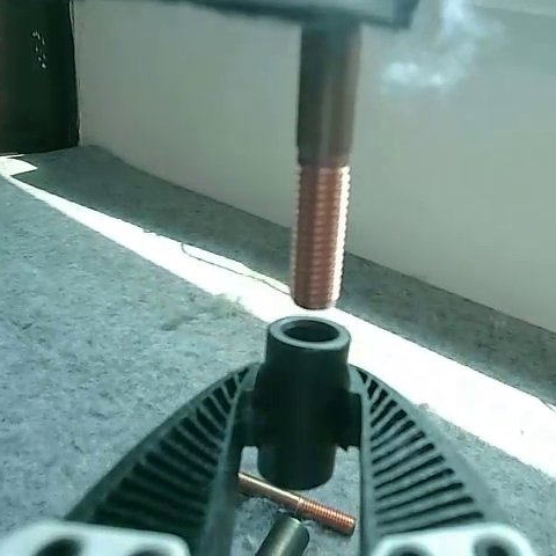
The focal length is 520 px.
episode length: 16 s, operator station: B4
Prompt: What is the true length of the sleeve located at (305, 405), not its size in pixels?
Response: 1.6 inches.

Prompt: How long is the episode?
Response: The episode is 16 seconds long.

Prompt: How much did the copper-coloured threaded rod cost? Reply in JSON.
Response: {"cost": null, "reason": "can't tell from the photo"}

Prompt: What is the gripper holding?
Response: It is holding a dark hollow cylinder between its two ribbed fingers.

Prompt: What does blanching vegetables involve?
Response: Brief boiling, then cooling in ice water

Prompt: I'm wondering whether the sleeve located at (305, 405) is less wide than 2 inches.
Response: Yep.

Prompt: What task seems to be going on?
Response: A robot seems to be fitting a dark hollow cylinder onto a threaded rod.

